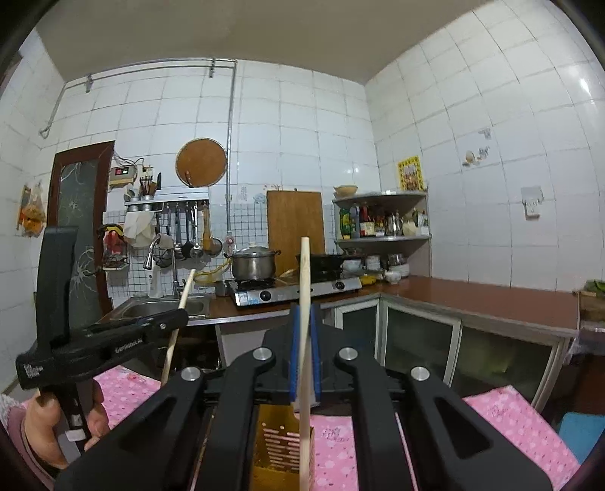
[request] Which is closer: the surface at column 181, row 65, the surface at column 426, row 324?
[reply] The surface at column 426, row 324
[request] What's the 3D distance the surface at column 255, row 241 to the surface at column 239, row 201, in feet?
[reply] Approximately 1.0 ft
[request] Say the depth of the surface at column 464, row 215. Measure in feet.
[reply] Approximately 4.1 ft
[request] For this image, determine the depth of the surface at column 278, row 116. Measure in feet.
[reply] Approximately 5.4 ft
[request] Straight-line distance, the surface at column 181, row 65 to the surface at column 426, row 324, in feet?
[reply] Approximately 8.2 ft
